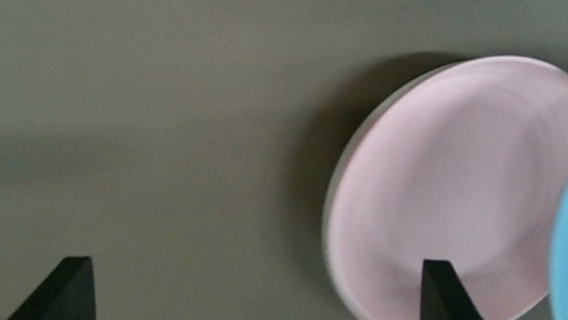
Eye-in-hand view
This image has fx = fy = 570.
Question: What is the distance that the fingertips are from the pink plate at [453, 175]?
A. 22.7 cm
B. 11.8 cm
C. 6.1 cm
Answer: A

